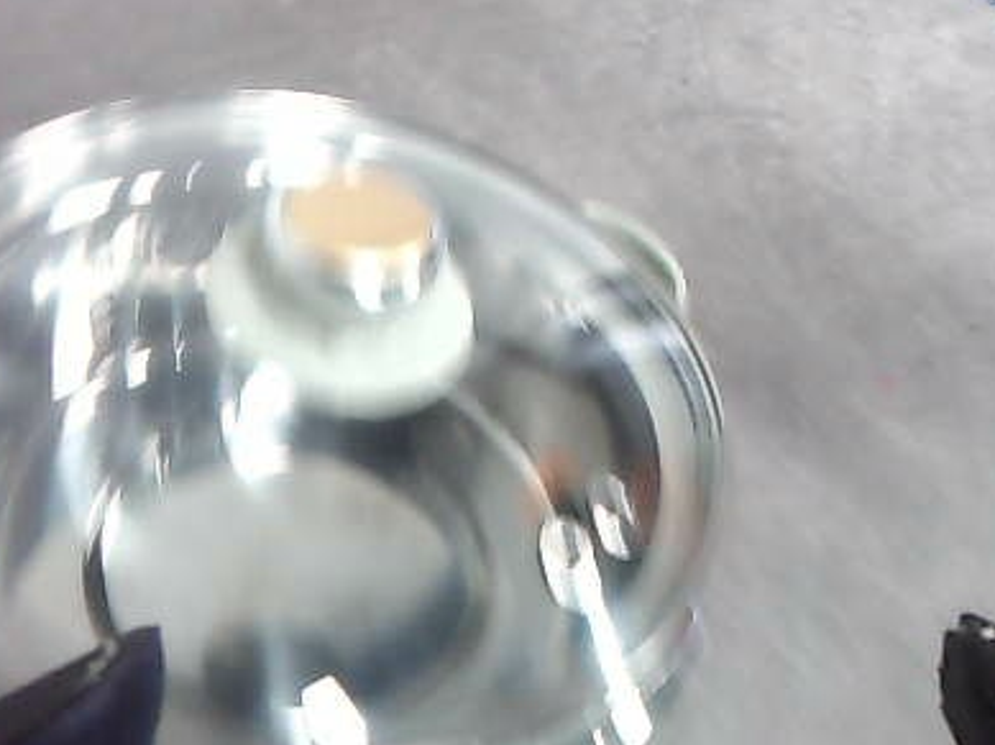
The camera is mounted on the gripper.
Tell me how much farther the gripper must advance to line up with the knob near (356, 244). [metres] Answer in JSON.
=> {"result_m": 0.174}
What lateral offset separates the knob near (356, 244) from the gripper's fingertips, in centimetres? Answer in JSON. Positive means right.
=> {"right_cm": -5.1}
